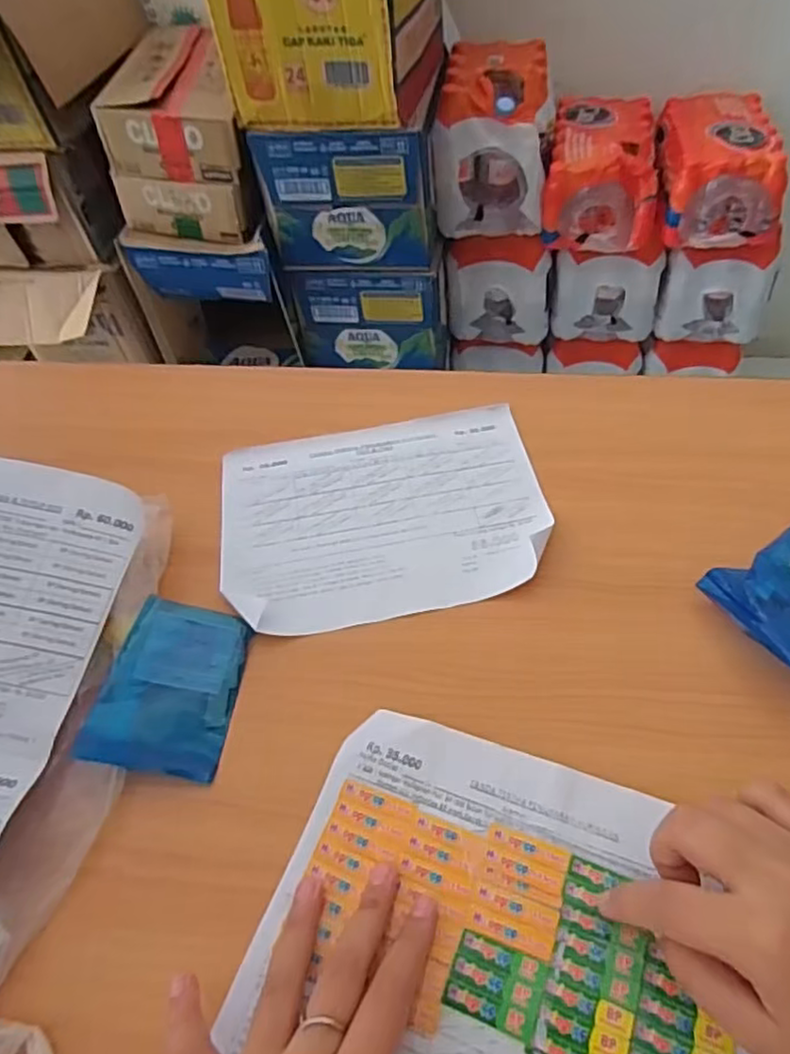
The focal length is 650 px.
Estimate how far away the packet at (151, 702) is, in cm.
35.8
